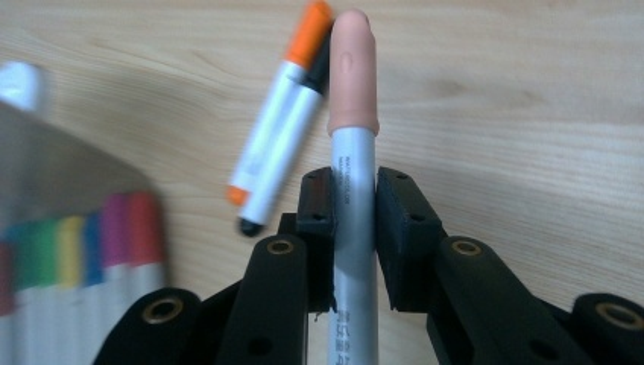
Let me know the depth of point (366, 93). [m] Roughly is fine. 0.11 m
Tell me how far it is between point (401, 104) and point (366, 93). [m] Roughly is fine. 0.08 m
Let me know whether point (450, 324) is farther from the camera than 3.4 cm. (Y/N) Y
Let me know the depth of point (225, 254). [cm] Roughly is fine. 19 cm
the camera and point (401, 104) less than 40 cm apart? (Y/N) Y
